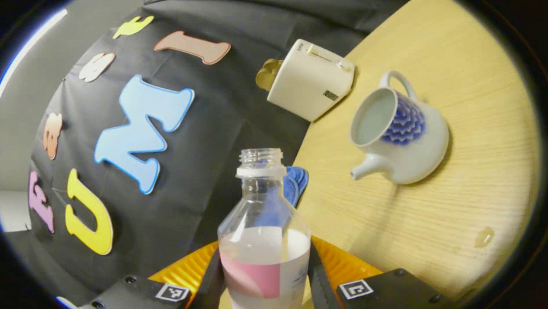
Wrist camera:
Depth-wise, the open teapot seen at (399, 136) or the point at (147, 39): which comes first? The open teapot seen at (399, 136).
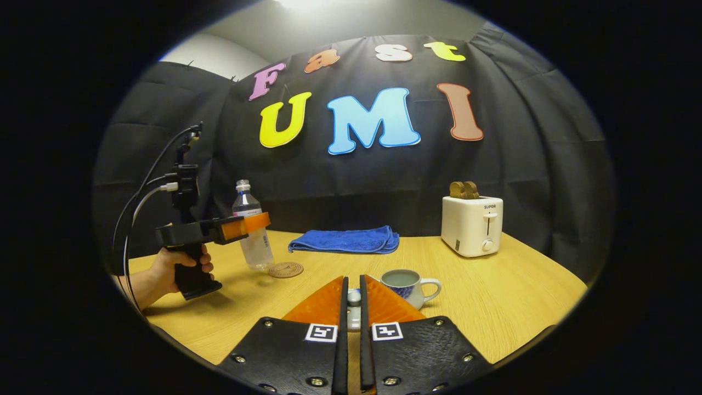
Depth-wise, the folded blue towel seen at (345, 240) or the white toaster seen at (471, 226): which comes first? The white toaster.
